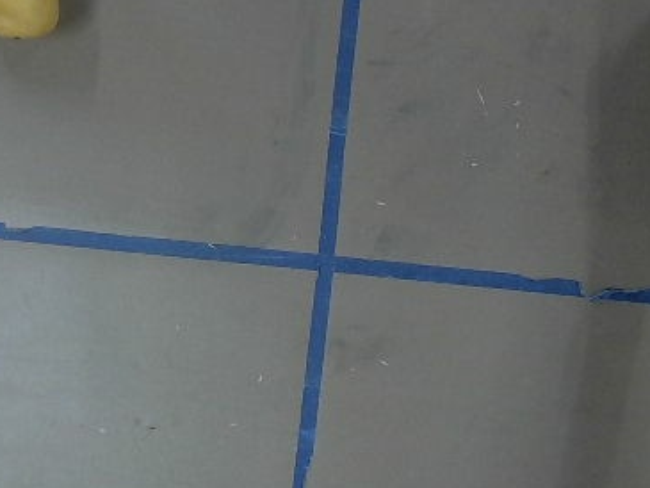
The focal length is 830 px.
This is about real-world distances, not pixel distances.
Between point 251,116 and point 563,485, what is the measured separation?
0.29 meters

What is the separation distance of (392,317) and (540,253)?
3.76 inches

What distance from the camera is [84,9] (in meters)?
0.48

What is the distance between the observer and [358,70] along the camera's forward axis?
0.48 meters

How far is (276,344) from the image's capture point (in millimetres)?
491

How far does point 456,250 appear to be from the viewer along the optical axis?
490 mm

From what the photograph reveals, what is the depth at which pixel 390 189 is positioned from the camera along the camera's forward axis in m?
0.49

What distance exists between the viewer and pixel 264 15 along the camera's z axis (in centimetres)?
48.0

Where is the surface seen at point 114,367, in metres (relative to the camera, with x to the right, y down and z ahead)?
(-0.125, 0.074, 0.490)

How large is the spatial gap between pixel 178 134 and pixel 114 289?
99 mm

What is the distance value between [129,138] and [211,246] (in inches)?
3.12

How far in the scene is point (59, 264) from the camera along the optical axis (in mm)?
486

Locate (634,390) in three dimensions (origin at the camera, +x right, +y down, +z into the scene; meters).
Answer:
(0.186, 0.088, 0.497)

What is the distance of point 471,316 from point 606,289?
8.2cm

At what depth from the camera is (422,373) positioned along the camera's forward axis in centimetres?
49.4

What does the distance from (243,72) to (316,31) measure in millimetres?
48

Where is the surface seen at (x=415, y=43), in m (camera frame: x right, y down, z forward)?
(0.053, -0.116, 0.482)

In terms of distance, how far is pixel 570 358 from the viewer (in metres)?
0.49
